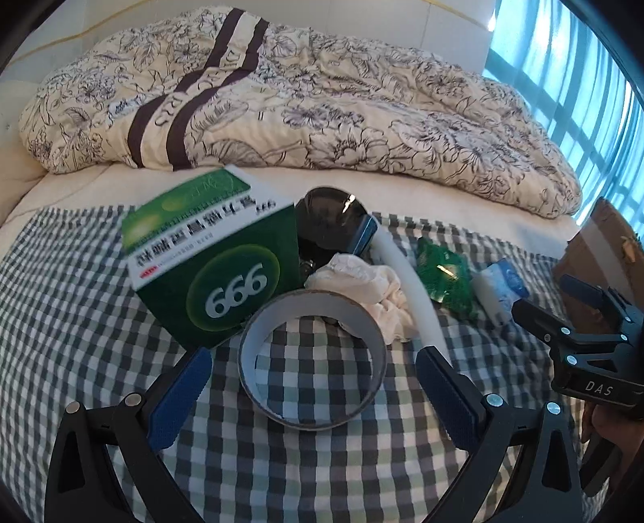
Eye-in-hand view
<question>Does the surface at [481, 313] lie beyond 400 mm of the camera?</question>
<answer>no</answer>
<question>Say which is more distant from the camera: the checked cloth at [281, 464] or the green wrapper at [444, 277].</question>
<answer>That's the green wrapper.</answer>
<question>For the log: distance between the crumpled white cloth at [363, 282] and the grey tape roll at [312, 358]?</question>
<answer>Roughly 59 mm.</answer>
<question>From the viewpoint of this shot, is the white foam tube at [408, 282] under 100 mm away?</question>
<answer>no</answer>
